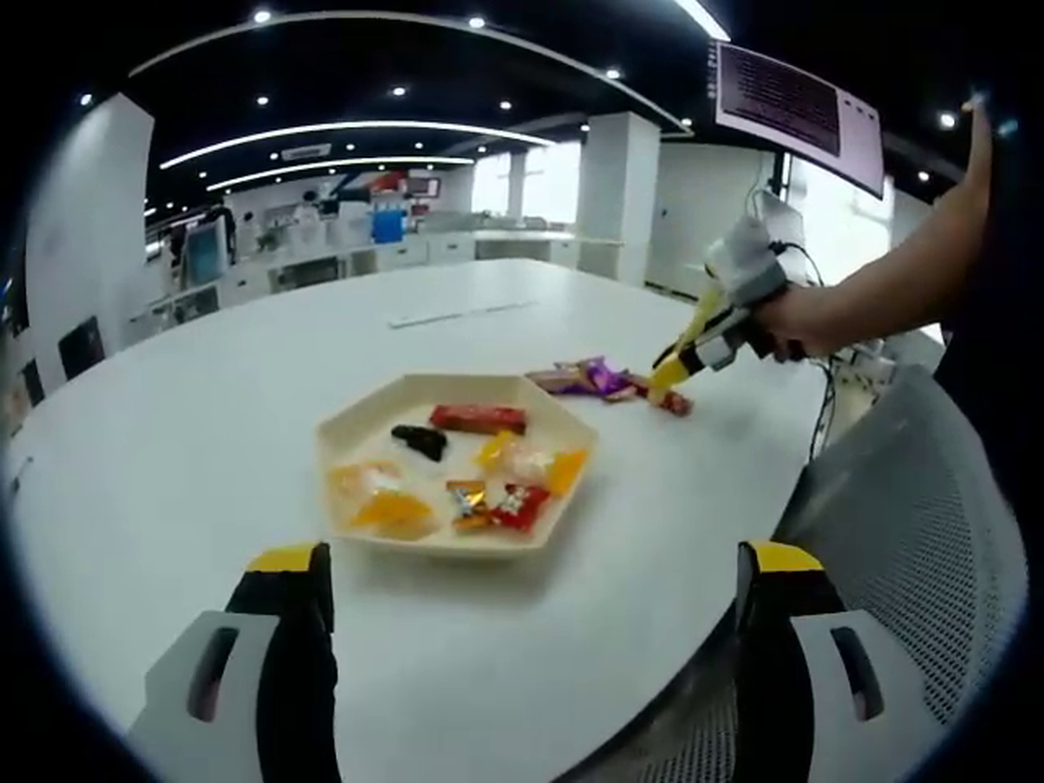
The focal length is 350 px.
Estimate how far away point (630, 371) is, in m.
0.45
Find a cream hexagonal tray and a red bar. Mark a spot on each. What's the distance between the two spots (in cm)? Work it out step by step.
Cream hexagonal tray: pixel (351, 426), depth: about 25.8 cm
Red bar: pixel (478, 418), depth: about 29.2 cm
Gap in the image plane: about 10.4 cm
Depth gap = 29.2 - 25.8 = 3.4 cm
Total distance = sqrt(gap in the image plane^2 + depth gap^2) = sqrt(10.4^2 + 3.4^2) = 10.9 cm
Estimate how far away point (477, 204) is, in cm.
597.3
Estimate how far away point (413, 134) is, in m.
4.53
